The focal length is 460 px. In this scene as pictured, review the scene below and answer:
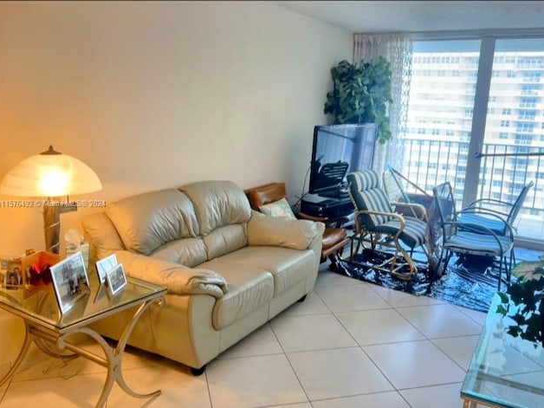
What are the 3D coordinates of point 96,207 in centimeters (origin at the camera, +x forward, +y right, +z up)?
(263, -101, -2)

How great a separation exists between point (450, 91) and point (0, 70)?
4.30m

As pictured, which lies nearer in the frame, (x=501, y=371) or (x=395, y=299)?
(x=501, y=371)

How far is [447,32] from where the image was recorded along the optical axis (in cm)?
468

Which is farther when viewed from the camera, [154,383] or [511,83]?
[511,83]

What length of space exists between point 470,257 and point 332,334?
6.48 ft

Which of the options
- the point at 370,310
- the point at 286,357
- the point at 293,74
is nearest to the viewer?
the point at 286,357

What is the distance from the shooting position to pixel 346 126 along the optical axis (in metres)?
4.26

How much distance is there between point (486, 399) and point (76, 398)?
1782 millimetres

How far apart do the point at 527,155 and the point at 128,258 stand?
13.9ft

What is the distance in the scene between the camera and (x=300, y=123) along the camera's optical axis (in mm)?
4348

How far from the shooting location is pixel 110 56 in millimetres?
2502

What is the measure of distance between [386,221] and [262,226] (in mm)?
1235

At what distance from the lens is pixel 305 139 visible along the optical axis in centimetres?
447

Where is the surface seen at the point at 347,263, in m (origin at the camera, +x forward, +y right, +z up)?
(4.04, 0.67, -0.53)

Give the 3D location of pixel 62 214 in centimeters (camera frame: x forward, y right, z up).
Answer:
(246, -113, -6)

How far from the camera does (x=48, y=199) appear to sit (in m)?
2.19

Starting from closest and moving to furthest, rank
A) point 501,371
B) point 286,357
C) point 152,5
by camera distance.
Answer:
point 152,5, point 501,371, point 286,357

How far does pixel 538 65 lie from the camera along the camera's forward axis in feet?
14.8

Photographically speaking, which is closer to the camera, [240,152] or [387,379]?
[387,379]

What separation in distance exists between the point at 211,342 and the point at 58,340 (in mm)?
787

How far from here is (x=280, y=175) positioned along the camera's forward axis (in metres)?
4.17

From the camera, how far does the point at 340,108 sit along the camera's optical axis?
471cm
